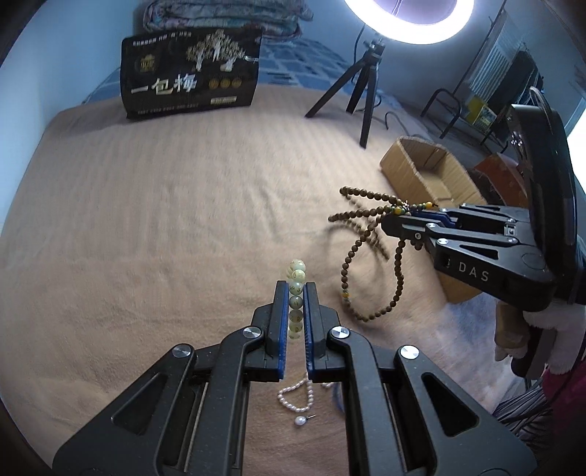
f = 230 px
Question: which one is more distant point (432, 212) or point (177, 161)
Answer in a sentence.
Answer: My answer is point (177, 161).

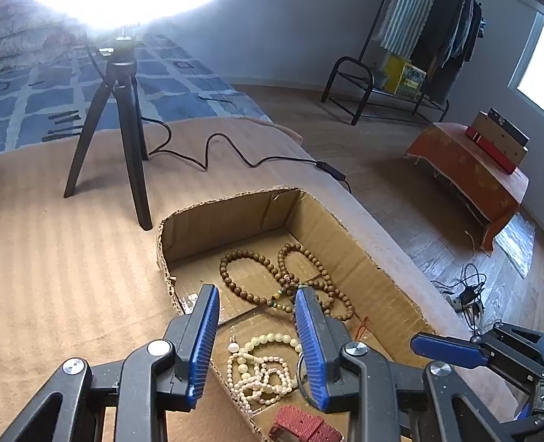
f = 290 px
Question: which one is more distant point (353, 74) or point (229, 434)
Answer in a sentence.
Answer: My answer is point (353, 74).

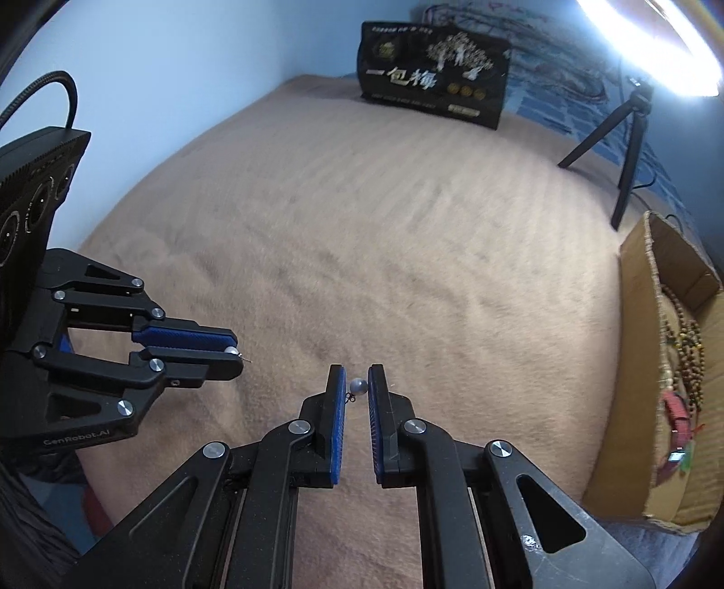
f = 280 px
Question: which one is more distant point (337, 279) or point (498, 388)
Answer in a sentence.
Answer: My answer is point (337, 279).

